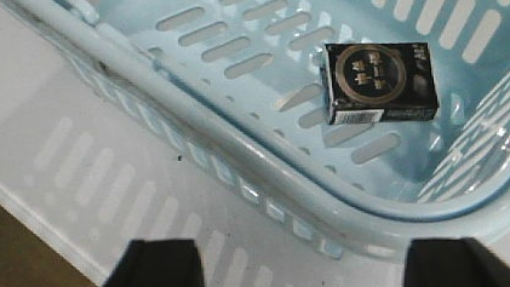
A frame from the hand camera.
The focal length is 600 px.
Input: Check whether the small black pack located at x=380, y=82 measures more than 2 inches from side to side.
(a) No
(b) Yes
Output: (b) Yes
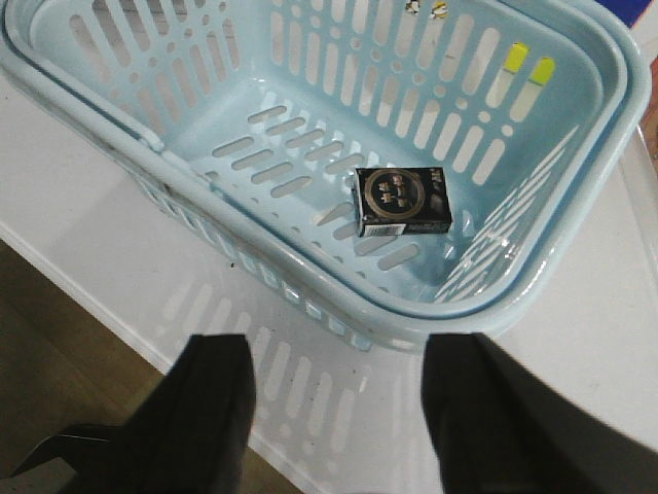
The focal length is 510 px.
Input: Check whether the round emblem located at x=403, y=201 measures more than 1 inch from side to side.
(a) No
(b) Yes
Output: (b) Yes
